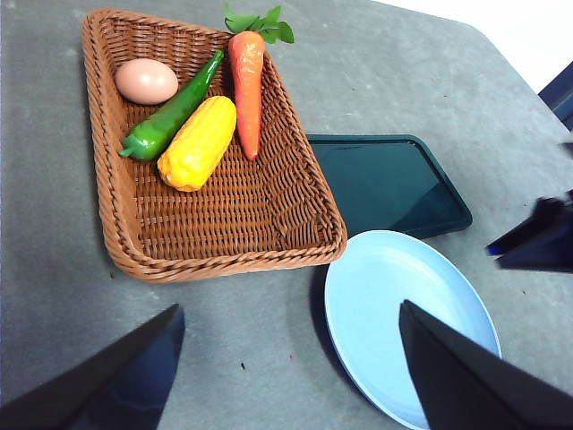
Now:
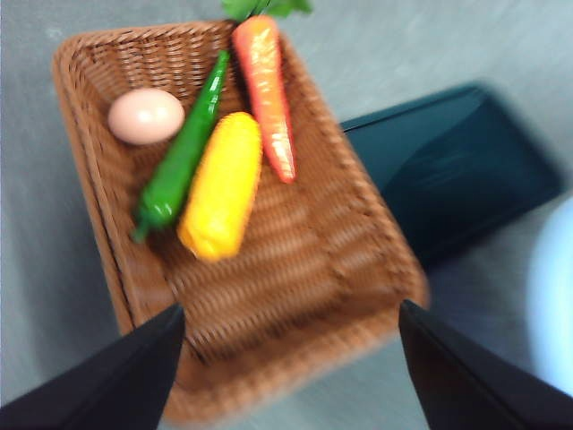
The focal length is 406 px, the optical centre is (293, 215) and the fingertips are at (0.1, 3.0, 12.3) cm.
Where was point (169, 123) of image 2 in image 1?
[165, 91]
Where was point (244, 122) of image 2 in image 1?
[227, 101]
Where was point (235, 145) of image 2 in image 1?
[216, 113]
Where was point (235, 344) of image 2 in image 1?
[183, 255]
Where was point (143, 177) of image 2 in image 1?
[133, 124]
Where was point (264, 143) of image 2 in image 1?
[238, 125]
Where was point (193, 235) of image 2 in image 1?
[173, 161]
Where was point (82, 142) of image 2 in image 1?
[97, 79]
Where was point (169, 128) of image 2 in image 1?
[164, 95]
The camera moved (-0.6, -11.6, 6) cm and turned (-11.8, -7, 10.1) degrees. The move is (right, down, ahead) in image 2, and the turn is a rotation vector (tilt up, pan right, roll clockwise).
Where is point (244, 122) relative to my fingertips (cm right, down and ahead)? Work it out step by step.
Same point in image 1: (227, 101)
Lens distortion: small
Corrected for the turn = (227, 101) rotated by (11.8, 7, -10.1) degrees = (246, 17)
Parallax in y = 17 - 122 = -105 px
Pixels from centre = 17 - 215 = -198 px
Depth = (focal length * move down - pixels from centre * move ahead) / parallax = (406 * (-11.6) - (-198) * 6) / (-105) = (-4709.6 - (-1188)) / (-105) = -3521.6 / (-105) = 33.5 cm
Right of the camera = (x - centre x) * depth / focal length = (244 - 293) * 33.5 / 406 = -4.0 cm
Down from the camera = (y - centre y) * depth / focal length = (122 - 215) * 33.5 / 406 = -7.7 cm
From the fingertips = (right, down, depth) - fingertips = (-4.0, -7.7, 33.5) - (0.1, 3.0, 12.3) = (-4.1, -10.7, 21.2) cm
Between the fingers? no
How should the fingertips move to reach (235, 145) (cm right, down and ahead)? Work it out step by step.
Same point in image 1: (216, 113)
Lens distortion: small
Corrected for the turn = (216, 113) rotated by (11.8, 7, -10.1) degrees = (238, 33)
Parallax in y = 33 - 145 = -112 px
Pixels from centre = 33 - 215 = -182 px
Depth = (focal length * move down - pixels from centre * move ahead) / parallax = (406 * (-11.6) - (-182) * 6) / (-112) = (-4709.6 - (-1092)) / (-112) = -3617.6 / (-112) = 32.3 cm
Right of the camera = (x - centre x) * depth / focal length = (235 - 293) * 32.3 / 406 = -4.6 cm
Down from the camera = (y - centre y) * depth / focal length = (145 - 215) * 32.3 / 406 = -5.6 cm
From the fingertips = (right, down, depth) - fingertips = (-4.6, -5.6, 32.3) - (0.1, 3.0, 12.3) = (-4.7, -8.6, 20.0) cm
Between the fingers? no
